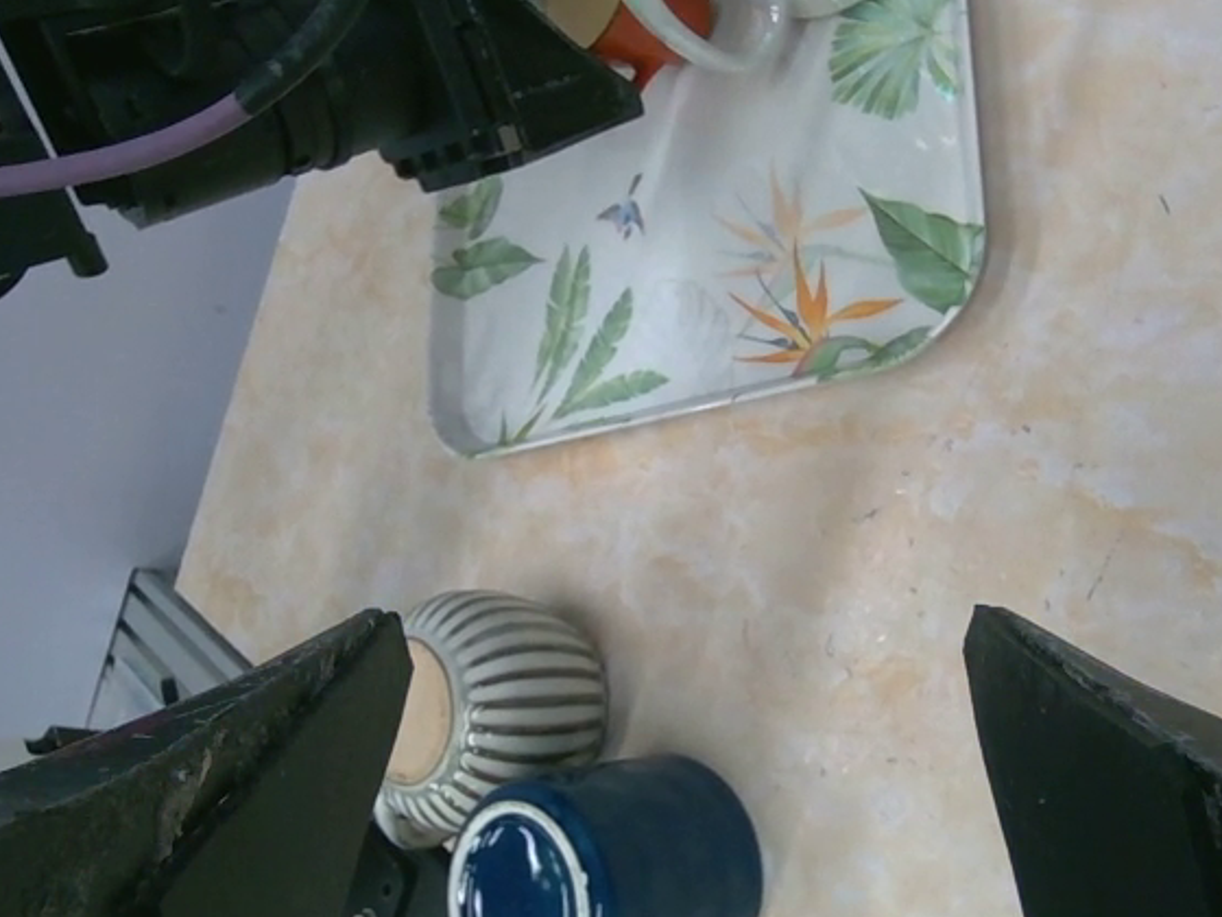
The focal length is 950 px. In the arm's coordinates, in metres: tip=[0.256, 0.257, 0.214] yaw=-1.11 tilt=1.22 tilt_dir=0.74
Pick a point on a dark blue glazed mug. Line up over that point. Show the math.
Dark blue glazed mug: at (603, 894)
Spot straight below the gripper: (1062, 685)
Gap right in the picture: about -0.127 m
Gap up in the picture: about -0.065 m
Picture right, in the arm's axes = (cos(yaw), sin(yaw)) = (cos(-1.11), sin(-1.11)) = (0.445, -0.896)
Picture up, in the arm's axes = (-sin(yaw), cos(yaw)) = (0.896, 0.445)
Move = gap right * picture right + gap up * picture up = -0.127 * (0.445, -0.896) + (-0.065) * (0.896, 0.445) = (-0.115, 0.085) m
Target = tip + move = (0.256, 0.257) + (-0.115, 0.085) = (0.141, 0.342) m
Length of the move = sqrt((-0.115)^2 + 0.085^2) = 0.143 m
Lined up before moving (within 0.02 m)? 0.143 >= 0.02, so no
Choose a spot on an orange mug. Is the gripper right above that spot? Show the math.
Orange mug: at (583, 7)
Spot straight below the gripper: (1062, 685)
Gap right in the picture: about -0.145 m
Gap up in the picture: about 0.277 m
Picture right, in the arm's axes = (cos(yaw), sin(yaw)) = (cos(-1.11), sin(-1.11)) = (0.445, -0.896)
Picture up, in the arm's axes = (-sin(yaw), cos(yaw)) = (0.896, 0.445)
Move = gap right * picture right + gap up * picture up = -0.145 * (0.445, -0.896) + 0.277 * (0.896, 0.445) = (0.184, 0.253) m
Target = tip + move = (0.256, 0.257) + (0.184, 0.253) = (0.440, 0.510) m
Length of the move = sqrt(0.184^2 + 0.253^2) = 0.313 m
Lined up (within 0.02 m)? 0.313 >= 0.02, so no
